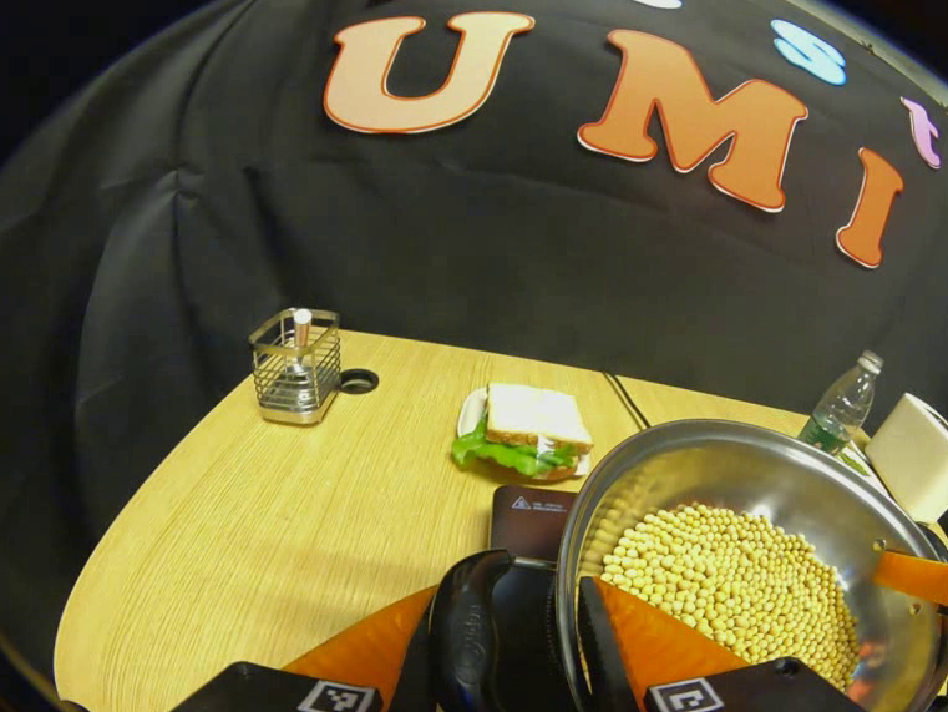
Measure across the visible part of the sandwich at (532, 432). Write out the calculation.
True size ~ 15.1 cm
Endpoints: (460, 419), (592, 444)
Apparent size = sqrt((592 - 460)**2 + (444 - 419)**2) = 134 px
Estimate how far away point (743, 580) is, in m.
0.20
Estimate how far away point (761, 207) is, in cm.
47.6
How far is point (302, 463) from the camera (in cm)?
36.1
